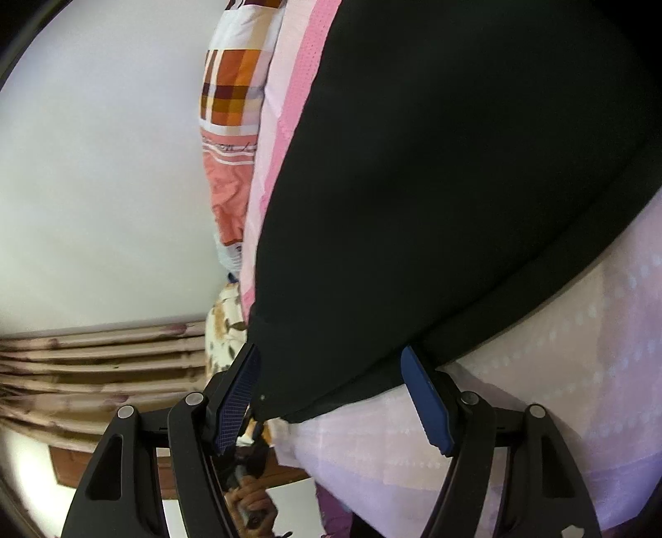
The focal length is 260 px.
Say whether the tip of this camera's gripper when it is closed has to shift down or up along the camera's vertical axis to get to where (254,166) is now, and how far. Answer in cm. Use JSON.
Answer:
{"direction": "up", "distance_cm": 30.4}

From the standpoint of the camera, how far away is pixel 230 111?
1.302 feet

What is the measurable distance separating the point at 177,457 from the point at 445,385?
0.093m

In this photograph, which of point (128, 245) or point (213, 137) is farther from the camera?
point (128, 245)

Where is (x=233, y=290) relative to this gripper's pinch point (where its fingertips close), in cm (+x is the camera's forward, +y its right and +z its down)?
(76.7, -35.6, -0.3)

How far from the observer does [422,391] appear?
0.304ft

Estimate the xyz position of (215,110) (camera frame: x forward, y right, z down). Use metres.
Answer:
(0.398, -0.234, -0.349)

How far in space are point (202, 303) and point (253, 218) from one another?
2.722 feet

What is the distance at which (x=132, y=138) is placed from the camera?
440mm

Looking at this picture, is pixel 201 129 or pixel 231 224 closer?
pixel 201 129

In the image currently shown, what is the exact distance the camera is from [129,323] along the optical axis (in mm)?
1093

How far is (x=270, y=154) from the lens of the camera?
1.352ft

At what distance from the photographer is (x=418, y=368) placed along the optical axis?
100 mm

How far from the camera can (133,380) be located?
967 millimetres

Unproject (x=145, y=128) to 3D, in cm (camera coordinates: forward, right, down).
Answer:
(43.9, -47.5, -39.4)

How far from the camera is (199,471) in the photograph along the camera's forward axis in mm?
43

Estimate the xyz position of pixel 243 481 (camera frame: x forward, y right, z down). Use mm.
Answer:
(341, -158, 363)

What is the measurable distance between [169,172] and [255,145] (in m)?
0.320

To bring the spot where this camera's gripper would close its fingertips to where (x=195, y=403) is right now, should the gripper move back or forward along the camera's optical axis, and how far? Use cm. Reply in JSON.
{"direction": "back", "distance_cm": 5.8}

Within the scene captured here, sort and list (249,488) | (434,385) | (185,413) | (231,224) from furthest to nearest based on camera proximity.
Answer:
(231,224) → (249,488) → (434,385) → (185,413)

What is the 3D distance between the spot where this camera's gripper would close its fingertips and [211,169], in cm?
60.8

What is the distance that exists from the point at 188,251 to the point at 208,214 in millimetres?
205

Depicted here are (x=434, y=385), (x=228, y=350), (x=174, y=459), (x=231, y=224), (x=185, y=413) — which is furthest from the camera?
(x=228, y=350)

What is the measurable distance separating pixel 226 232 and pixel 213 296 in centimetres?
62.3

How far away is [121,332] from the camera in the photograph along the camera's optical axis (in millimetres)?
1047

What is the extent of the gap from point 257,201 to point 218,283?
73.0 centimetres

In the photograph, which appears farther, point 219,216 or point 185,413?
point 219,216
